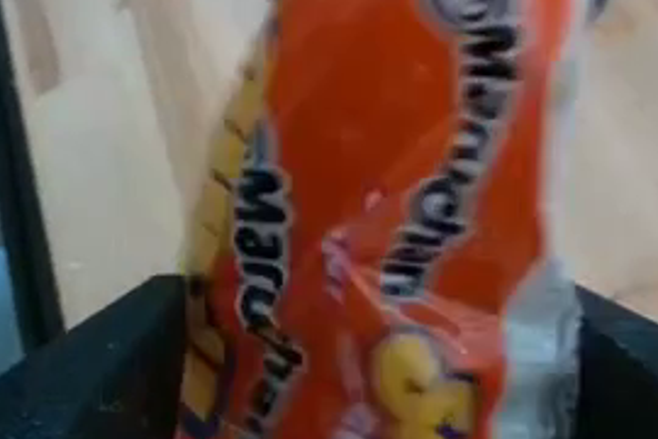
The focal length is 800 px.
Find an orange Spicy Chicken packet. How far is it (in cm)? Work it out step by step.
Location: (381, 371)
Endpoints: (211, 175), (541, 206)
Apparent span = √((541 − 211)² + (206 − 175)²) = 331 px
True span ≈ 3.7 cm
Depth = focal length × true span ÷ apparent span = 800 × 3.7 ÷ 331 = 8.9 cm
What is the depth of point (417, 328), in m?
0.082
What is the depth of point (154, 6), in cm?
37.0
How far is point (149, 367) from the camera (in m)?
0.088
